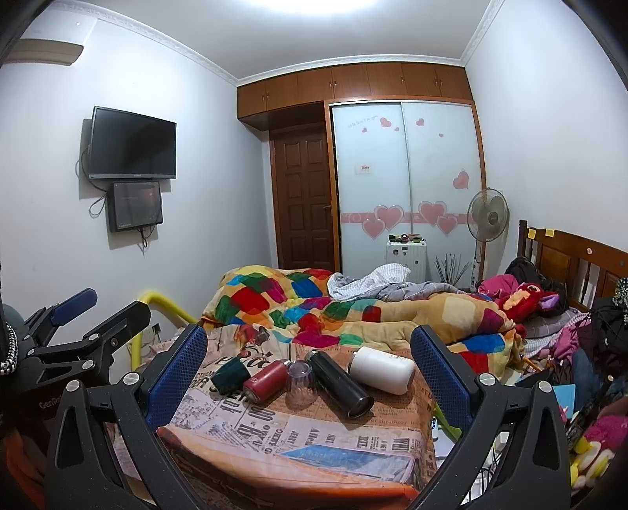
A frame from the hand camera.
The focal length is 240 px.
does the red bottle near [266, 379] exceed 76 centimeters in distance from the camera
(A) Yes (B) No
B
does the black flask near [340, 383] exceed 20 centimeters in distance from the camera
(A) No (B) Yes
B
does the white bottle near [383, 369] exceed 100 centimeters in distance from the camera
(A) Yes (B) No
B
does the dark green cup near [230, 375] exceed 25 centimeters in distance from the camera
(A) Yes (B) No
A
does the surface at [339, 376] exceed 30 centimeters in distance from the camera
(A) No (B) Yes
B
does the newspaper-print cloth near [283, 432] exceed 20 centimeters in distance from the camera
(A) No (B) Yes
B
